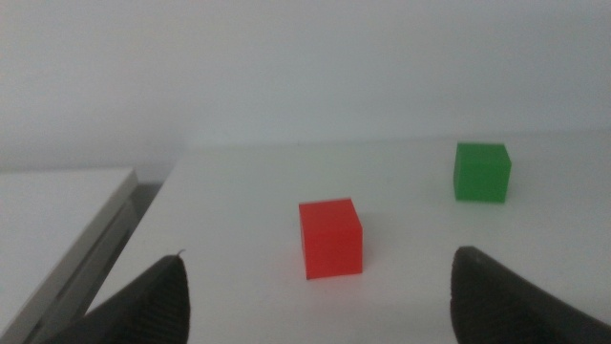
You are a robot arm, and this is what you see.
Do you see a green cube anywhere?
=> yes
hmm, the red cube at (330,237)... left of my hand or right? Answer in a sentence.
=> To bring the tool in line with the red cube at (330,237), nudge it right.
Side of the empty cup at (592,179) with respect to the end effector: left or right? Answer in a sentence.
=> There isn't an empty cup in this view.
